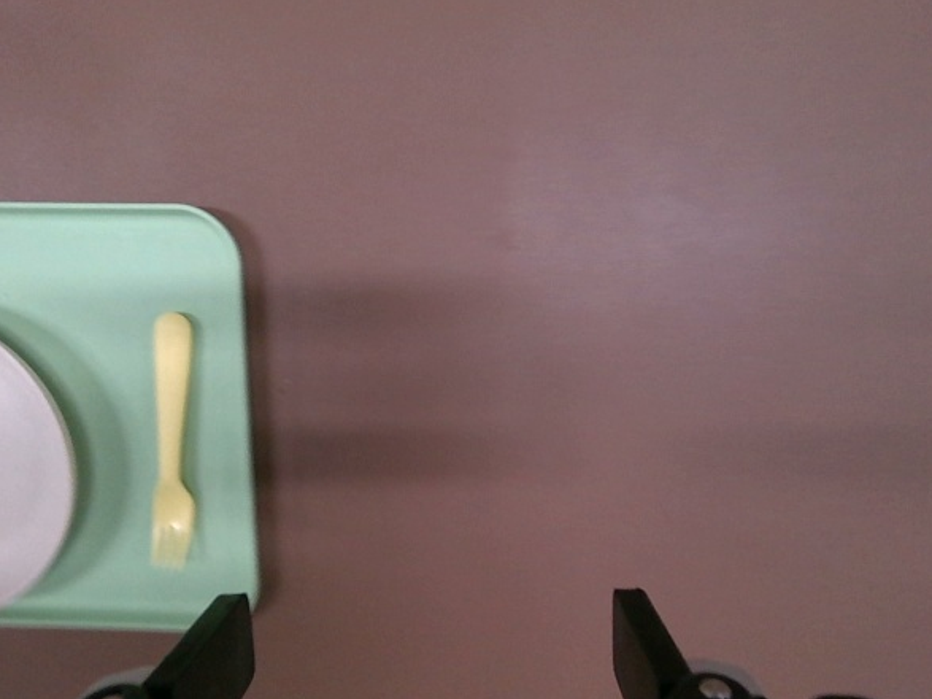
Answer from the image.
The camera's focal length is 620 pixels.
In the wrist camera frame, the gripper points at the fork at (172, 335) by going up.
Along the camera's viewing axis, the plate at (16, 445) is 379 mm out.
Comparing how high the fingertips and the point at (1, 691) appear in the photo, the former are higher.
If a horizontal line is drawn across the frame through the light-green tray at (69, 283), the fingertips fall below it.
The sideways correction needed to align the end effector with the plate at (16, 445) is 272 mm to the left.
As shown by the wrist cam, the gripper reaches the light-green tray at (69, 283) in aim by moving up.
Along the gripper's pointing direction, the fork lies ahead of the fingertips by 207 mm.
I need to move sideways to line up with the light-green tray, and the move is 227 mm to the left.
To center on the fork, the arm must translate left.
